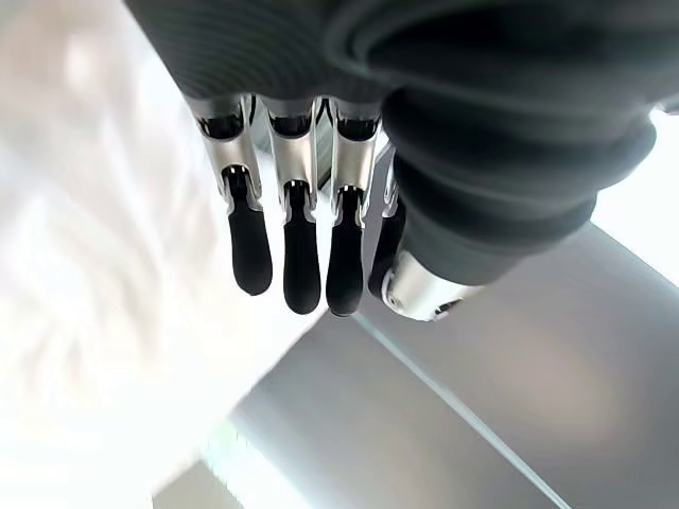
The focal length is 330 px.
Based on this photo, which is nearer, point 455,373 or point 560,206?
point 560,206

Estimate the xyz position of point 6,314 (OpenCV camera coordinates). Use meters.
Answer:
(-0.248, 0.030, 0.241)

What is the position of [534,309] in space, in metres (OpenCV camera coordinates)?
(0.649, 0.124, 1.155)

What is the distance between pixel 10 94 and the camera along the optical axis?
18.0 cm

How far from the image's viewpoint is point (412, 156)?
0.072 m

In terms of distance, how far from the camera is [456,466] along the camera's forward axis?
1054 mm

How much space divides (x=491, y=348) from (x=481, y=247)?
1.171 meters

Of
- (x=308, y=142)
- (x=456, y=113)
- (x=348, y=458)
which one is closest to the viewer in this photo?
(x=456, y=113)

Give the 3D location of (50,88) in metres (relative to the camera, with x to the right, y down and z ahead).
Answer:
(-0.173, -0.108, 0.192)

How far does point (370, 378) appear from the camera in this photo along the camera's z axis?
109.4 centimetres

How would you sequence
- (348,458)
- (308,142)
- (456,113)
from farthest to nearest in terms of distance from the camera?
(348,458) → (308,142) → (456,113)

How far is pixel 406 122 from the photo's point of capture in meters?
0.068

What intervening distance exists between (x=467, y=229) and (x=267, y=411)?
1.130m

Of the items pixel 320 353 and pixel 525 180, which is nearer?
pixel 525 180

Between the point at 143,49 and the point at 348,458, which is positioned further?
the point at 348,458

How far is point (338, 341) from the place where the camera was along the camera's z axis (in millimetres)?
1111

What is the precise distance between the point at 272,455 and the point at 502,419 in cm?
75.2

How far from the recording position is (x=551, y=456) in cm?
107.1

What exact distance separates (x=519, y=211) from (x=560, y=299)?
1304 millimetres

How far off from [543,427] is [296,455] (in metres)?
0.805

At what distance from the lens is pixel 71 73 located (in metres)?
0.196

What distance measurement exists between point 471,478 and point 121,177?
121.2cm

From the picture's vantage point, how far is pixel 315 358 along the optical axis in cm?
110.2
